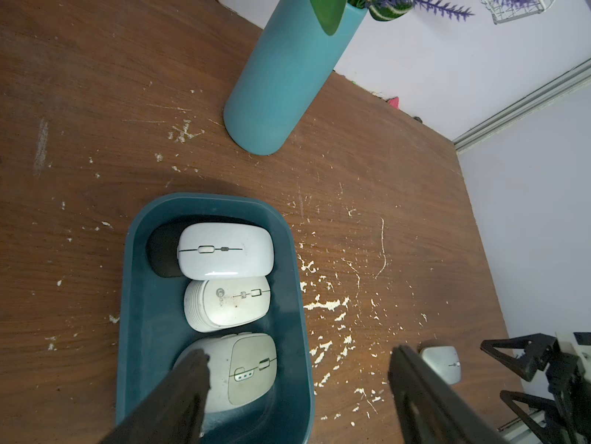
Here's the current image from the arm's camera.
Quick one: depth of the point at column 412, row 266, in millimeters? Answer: 504 mm
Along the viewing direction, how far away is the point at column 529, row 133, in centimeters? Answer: 69.0 cm
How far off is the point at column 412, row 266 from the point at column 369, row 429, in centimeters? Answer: 27.7 cm
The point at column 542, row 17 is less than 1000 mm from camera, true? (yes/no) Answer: yes
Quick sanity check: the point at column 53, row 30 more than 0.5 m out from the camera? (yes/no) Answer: no
